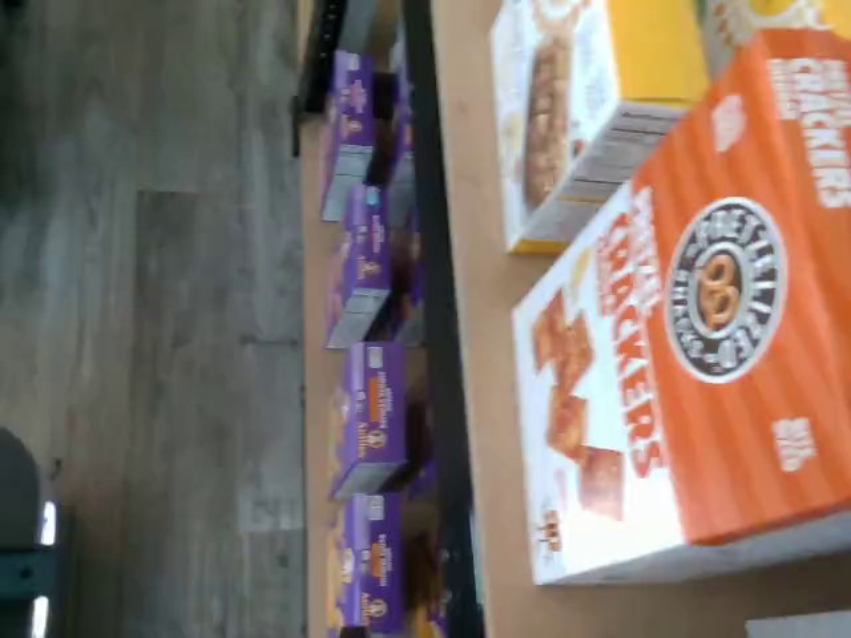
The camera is 36.9 centimeters above the shelf.
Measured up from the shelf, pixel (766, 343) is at 18.7 centimeters.
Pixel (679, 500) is 13.2 centimeters above the shelf.
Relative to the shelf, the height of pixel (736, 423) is 16.8 centimeters.
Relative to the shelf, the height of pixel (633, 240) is 12.9 centimeters.
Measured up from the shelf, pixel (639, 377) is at 12.2 centimeters.
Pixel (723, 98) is 19.0 centimeters above the shelf.
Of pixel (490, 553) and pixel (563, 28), pixel (490, 553) is lower.
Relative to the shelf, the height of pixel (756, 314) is 18.6 centimeters.
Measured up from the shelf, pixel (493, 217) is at 0.0 centimeters.
